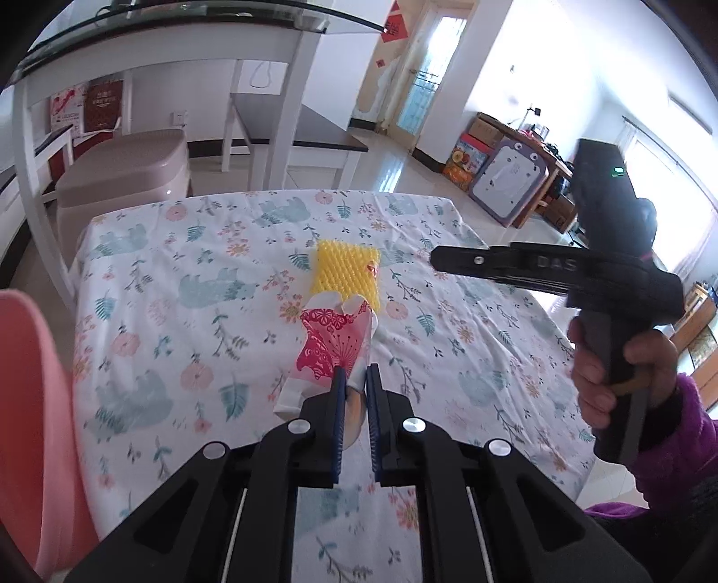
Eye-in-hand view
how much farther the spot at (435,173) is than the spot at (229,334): 219.2 cm
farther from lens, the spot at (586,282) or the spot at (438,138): The spot at (438,138)
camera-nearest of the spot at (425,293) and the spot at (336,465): The spot at (336,465)
